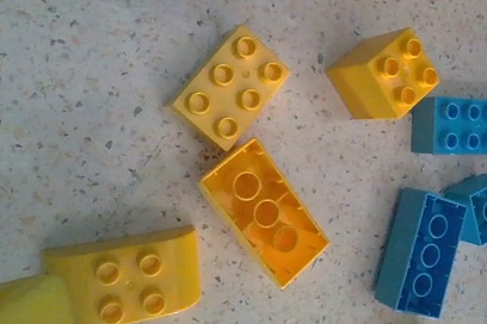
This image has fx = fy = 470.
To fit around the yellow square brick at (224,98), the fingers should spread 3.0 cm.
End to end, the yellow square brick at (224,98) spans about 4.8 cm.
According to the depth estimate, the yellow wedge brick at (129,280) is 18.4 cm from the camera.
